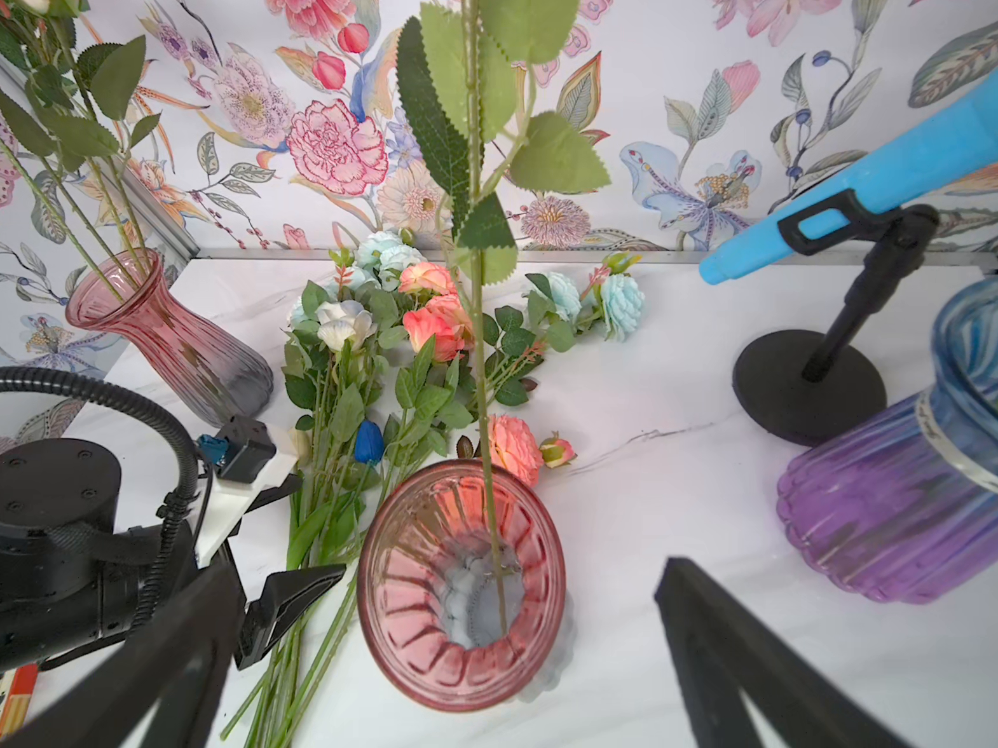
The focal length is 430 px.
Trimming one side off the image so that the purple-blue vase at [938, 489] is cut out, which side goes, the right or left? Right.
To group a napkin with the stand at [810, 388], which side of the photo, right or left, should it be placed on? Right.
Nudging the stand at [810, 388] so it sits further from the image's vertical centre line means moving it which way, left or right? Right.
